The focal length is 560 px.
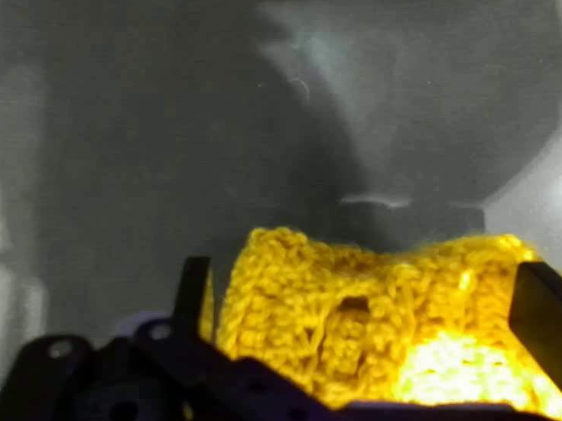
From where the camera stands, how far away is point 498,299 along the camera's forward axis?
0.18m

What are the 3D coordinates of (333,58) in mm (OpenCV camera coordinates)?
(22, -64, 238)

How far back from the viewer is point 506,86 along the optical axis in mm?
241

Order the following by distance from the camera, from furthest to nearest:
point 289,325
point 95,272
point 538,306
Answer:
point 95,272, point 289,325, point 538,306

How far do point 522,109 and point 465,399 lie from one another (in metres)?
0.13

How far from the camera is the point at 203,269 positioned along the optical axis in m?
0.14

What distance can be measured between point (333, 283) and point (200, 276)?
5.8cm

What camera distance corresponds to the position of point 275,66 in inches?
9.28

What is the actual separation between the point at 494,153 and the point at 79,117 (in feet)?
0.57

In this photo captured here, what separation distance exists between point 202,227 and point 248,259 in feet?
0.13

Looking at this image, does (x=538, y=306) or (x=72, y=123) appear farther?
(x=72, y=123)

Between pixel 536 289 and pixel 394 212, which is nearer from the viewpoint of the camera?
pixel 536 289

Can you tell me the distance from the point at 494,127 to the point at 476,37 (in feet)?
0.13

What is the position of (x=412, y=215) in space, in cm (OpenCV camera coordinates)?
(5.4, 0.2, 23.4)

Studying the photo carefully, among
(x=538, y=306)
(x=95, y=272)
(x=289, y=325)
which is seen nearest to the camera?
(x=538, y=306)

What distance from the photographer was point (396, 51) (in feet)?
0.79

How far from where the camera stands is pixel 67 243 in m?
0.22

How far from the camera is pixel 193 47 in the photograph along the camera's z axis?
9.23 inches

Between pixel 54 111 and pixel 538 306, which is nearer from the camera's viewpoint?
pixel 538 306

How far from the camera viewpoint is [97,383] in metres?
0.11

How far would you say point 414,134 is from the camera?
23.7 centimetres

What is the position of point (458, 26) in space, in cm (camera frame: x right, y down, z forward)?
(7.5, -7.8, 24.2)

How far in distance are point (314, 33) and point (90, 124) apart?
0.331 feet
